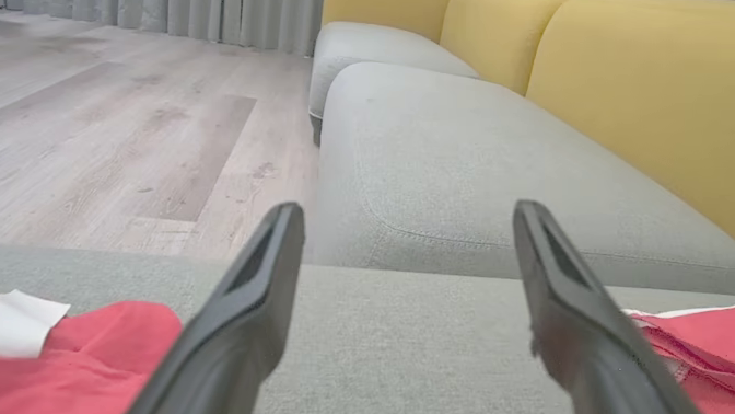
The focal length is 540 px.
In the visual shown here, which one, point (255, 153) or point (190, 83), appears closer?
point (255, 153)

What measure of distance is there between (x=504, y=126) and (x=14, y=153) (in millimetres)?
1222

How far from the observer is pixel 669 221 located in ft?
2.285

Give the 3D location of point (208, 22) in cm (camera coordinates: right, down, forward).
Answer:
(-100.1, -116.7, 338.6)

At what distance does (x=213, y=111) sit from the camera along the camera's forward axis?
2.029m

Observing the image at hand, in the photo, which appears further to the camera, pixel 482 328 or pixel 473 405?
pixel 482 328

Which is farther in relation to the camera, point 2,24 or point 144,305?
point 2,24

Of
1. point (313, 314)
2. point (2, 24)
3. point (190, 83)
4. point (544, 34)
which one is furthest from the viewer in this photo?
point (2, 24)

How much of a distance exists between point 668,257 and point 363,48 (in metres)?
1.389

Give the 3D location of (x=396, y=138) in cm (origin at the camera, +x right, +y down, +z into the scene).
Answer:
(4.6, -10.7, 83.1)

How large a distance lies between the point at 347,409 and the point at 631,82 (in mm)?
1054

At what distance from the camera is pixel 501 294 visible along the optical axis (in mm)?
405

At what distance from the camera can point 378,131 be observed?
34.28 inches

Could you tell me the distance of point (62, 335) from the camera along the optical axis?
226 millimetres

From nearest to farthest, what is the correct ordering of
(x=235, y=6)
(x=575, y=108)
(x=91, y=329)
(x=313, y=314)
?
(x=91, y=329), (x=313, y=314), (x=575, y=108), (x=235, y=6)

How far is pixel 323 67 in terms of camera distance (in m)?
1.762

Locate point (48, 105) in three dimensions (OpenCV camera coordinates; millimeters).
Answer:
(-1027, -328, 1766)

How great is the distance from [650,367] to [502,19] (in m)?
1.955

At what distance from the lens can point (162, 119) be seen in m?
1.833

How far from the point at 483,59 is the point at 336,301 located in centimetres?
176.5

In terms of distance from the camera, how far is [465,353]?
1.082 ft

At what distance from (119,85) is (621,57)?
1.831 m

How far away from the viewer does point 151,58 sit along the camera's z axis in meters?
2.664
